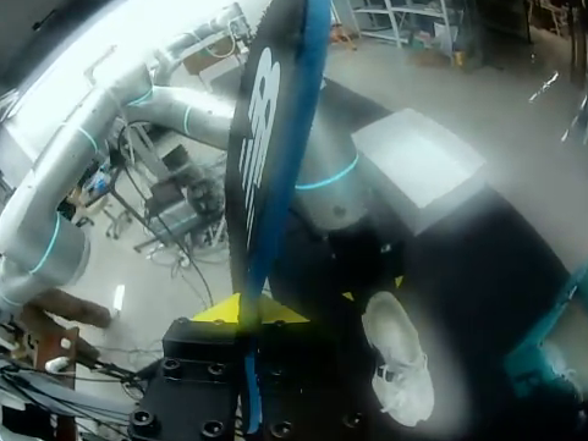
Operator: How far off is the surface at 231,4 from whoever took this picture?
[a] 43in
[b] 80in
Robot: [a] 43in
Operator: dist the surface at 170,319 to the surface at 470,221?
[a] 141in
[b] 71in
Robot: [b] 71in
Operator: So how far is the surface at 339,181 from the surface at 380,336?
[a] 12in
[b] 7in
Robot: [a] 12in
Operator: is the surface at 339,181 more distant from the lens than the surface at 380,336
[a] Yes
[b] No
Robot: [b] No
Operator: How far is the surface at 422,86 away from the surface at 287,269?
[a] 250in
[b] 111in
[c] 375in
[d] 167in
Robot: [b] 111in
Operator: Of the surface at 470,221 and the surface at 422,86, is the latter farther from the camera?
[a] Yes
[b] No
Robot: [a] Yes
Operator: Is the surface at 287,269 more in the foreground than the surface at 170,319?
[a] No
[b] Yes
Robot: [b] Yes
